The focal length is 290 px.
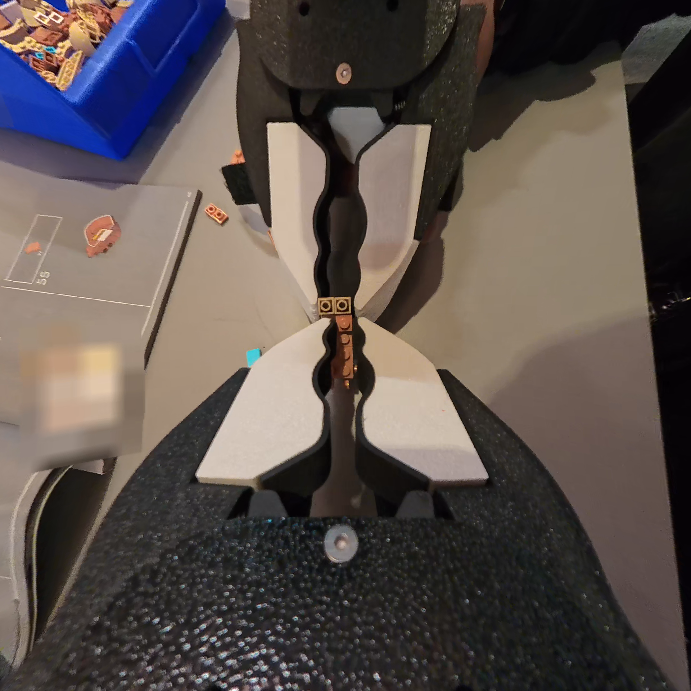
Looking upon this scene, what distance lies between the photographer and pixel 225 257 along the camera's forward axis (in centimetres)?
20.0

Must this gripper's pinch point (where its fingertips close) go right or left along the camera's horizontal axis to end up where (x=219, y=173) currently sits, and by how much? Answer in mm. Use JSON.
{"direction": "left", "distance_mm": 94}

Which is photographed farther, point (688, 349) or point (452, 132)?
point (688, 349)

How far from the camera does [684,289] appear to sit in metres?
0.156

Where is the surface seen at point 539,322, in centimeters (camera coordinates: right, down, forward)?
(11.5, -1.4, 17.1)

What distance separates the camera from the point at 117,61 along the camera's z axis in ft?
0.611

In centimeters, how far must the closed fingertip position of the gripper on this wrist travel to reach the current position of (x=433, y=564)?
10.8

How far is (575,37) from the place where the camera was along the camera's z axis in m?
0.199

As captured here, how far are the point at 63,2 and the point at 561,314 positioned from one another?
52.9 centimetres

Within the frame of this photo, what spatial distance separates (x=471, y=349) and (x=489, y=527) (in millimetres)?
129

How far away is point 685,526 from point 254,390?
21.6cm

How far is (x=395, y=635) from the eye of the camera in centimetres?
4.0

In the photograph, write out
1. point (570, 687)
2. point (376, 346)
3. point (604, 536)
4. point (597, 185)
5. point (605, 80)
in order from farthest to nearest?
point (605, 80), point (597, 185), point (604, 536), point (376, 346), point (570, 687)

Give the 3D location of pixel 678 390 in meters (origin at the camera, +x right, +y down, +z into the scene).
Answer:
(0.175, 0.024, 0.152)

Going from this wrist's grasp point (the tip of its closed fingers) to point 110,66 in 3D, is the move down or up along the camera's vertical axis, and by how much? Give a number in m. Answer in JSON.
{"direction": "up", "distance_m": 0.166}

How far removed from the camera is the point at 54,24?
0.260 m

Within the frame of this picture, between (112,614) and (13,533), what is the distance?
0.155 metres

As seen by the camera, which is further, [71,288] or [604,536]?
[71,288]

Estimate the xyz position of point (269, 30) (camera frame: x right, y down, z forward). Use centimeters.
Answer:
(-2.7, -11.3, 10.4)

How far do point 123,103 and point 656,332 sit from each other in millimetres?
368

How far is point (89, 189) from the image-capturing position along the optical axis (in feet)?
0.724

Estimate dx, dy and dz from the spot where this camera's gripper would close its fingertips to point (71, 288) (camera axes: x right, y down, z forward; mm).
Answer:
(-188, -28, 57)

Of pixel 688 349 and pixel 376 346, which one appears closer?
pixel 376 346

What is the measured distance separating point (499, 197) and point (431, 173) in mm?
112

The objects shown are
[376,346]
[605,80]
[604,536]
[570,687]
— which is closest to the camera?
[570,687]

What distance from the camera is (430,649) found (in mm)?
39

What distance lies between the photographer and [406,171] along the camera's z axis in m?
0.115
